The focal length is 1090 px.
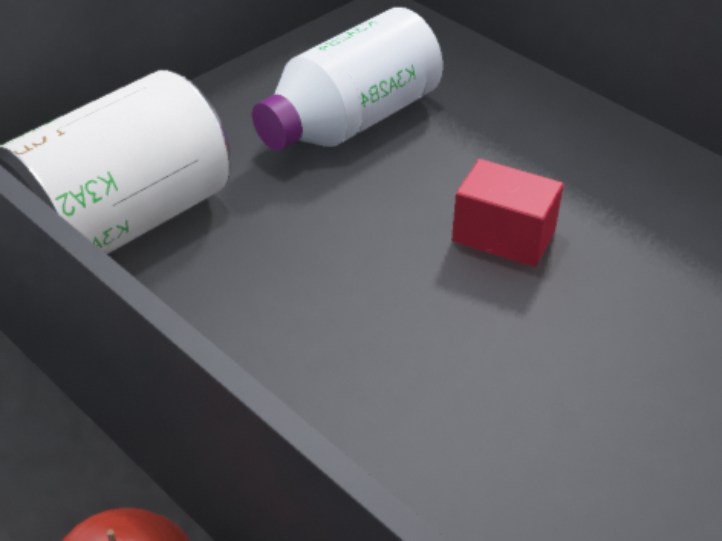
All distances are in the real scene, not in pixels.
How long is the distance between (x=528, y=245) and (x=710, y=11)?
176mm

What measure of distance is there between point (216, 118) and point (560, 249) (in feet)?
0.66

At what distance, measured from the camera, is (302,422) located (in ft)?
1.19

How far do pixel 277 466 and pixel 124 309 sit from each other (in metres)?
0.09

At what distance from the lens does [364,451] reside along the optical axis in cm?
49.8

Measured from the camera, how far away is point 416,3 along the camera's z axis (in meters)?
0.79

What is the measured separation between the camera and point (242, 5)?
71.9 centimetres

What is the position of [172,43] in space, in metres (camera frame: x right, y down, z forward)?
(-0.119, -0.143, 0.692)

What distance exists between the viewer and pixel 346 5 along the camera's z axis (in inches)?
31.15

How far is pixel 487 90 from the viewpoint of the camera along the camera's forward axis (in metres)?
0.71

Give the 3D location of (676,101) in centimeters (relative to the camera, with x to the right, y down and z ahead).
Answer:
(19.2, -10.3, 66.8)

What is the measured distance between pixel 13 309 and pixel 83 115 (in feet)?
0.36

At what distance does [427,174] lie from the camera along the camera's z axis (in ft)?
2.13

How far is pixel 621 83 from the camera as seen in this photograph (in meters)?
0.69

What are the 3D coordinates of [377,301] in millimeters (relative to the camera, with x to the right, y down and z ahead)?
(8, 16, 570)

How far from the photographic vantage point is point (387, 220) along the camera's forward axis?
61.7cm
